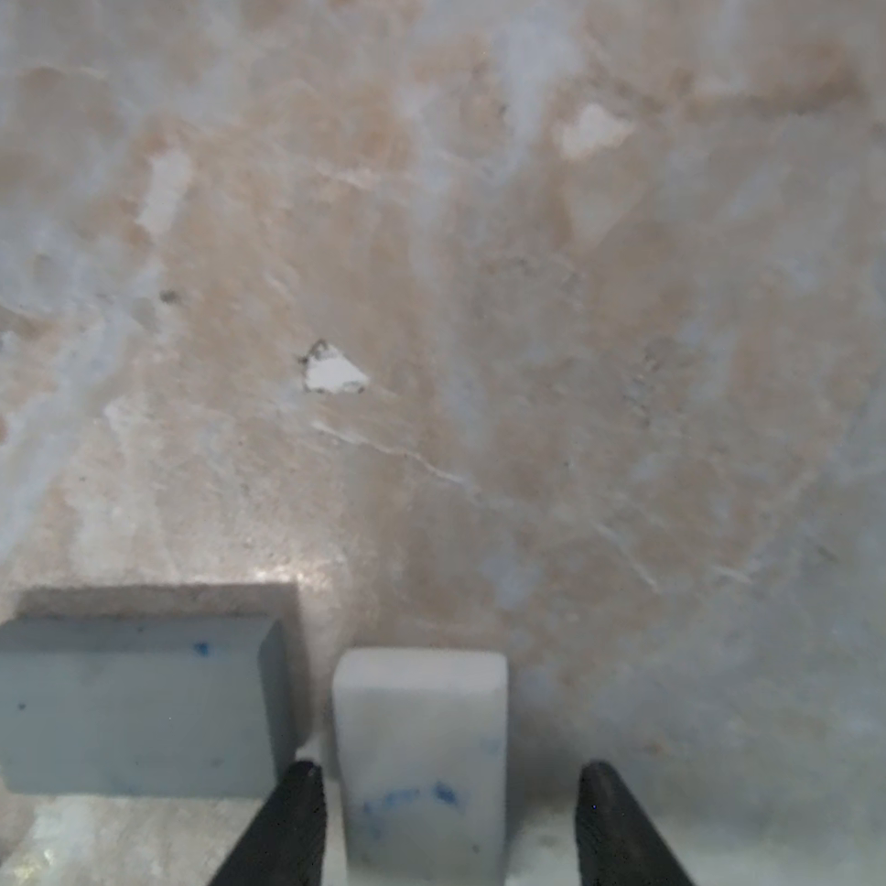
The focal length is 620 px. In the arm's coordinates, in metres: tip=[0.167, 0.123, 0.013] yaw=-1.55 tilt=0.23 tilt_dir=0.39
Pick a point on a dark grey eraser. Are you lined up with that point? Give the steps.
Dark grey eraser: pixel (132, 707)
Spot straight below the gripper: (459, 798)
Error right in the picture ≈ -0.047 m
Error up in the picture ≈ 0.016 m
Picture right, in the arm's axes = (cos(yaw), sin(yaw)) = (cos(-1.55), sin(-1.55)) = (0.021, -1.000)
Picture up, in the arm's axes = (-sin(yaw), cos(yaw)) = (1.000, 0.021)
Move = error right × picture right + error up × picture up = -0.047 × (0.021, -1.000) + 0.016 × (1.000, 0.021) = (0.015, 0.047) m
Target = tip + move = (0.167, 0.123) + (0.015, 0.047) = (0.182, 0.170) m
Length of the move = √(0.015² + 0.047²) = 0.049 m
Lined up (within 0.02 m)? 0.049 ≥ 0.02, so no
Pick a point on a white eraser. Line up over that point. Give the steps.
White eraser: pixel (418, 704)
Spot straight below the gripper: (459, 798)
Error right in the picture ≈ -0.006 m
Error up in the picture ≈ 0.017 m
Picture right, in the arm's axes = (cos(yaw), sin(yaw)) = (cos(-1.55), sin(-1.55)) = (0.021, -1.000)
Picture up, in the arm's axes = (-sin(yaw), cos(yaw)) = (1.000, 0.021)
Move = error right × picture right + error up × picture up = -0.006 × (0.021, -1.000) + 0.017 × (1.000, 0.021) = (0.017, 0.006) m
Target = tip + move = (0.167, 0.123) + (0.017, 0.006) = (0.184, 0.129) m
Length of the move = √(0.017² + 0.006²) = 0.018 m
Lined up before the move (within 0.02 m)? 0.018 < 0.02, so yes
